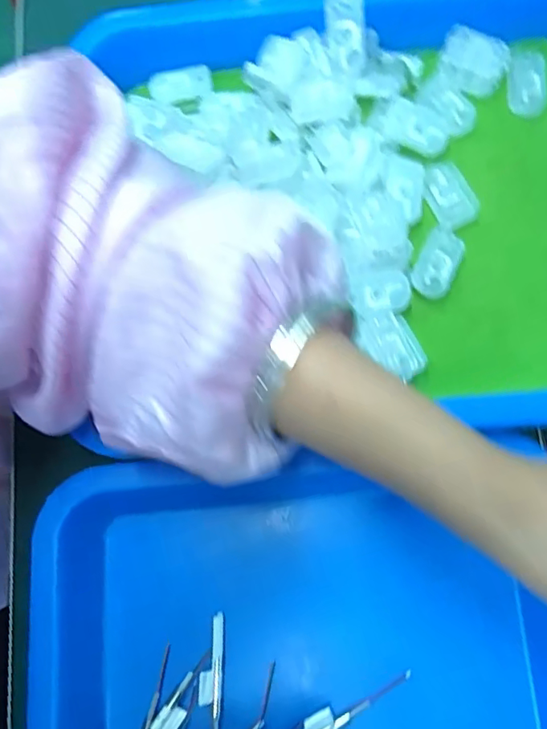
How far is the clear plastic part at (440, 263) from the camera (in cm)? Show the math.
Endpoints: (451, 231), (422, 297)
Actual size ≈ 4.0 cm
Size in the image = √((451 − 422)² + (297 − 231)²) = 72 px
Focal length ≈ 500 px
Distance from the camera = focal length × actual size ÷ size in the image = 500 × 4.0 ÷ 72 = 27.8 cm
